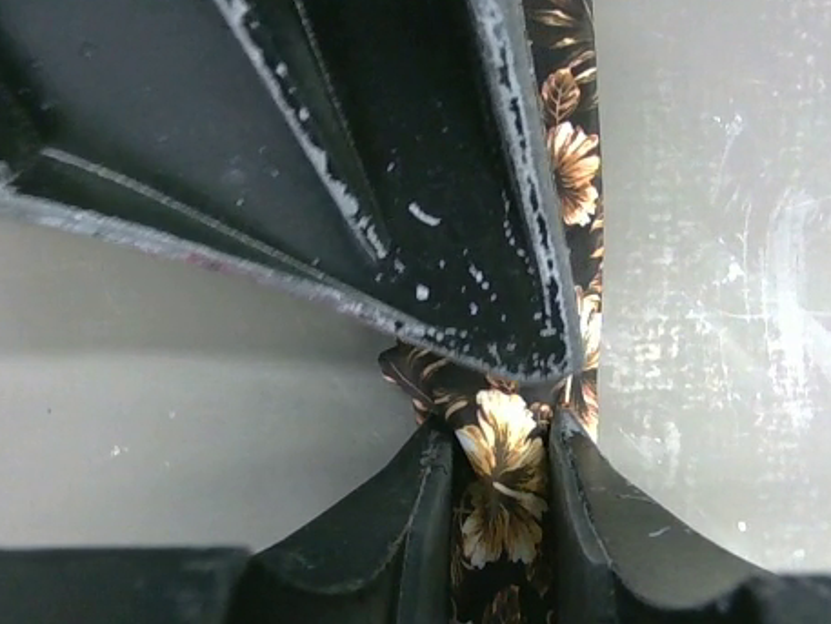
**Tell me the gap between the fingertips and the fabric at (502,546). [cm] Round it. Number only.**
3

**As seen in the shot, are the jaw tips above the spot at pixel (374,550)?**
yes

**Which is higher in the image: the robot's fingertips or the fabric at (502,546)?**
the robot's fingertips

